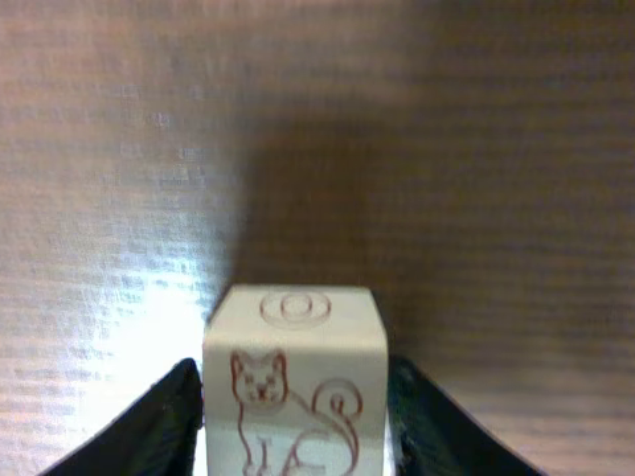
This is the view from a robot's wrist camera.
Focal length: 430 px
Q1. How far is the block at pixel [294, 370] from my fingertips, in centimetres? Leave out the unit.
A1. 2.9

